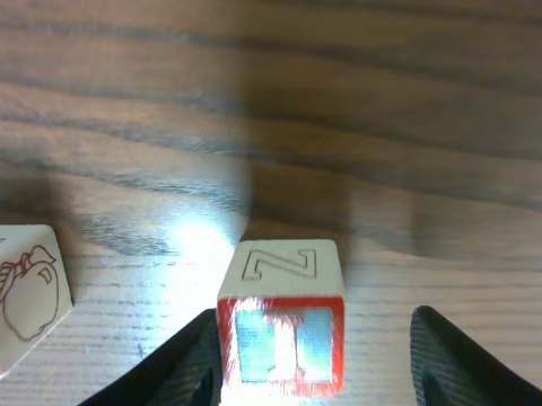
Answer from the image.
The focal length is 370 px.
fingertips—the block at pixel (x=14, y=302) distance?
approximately 7.7 cm
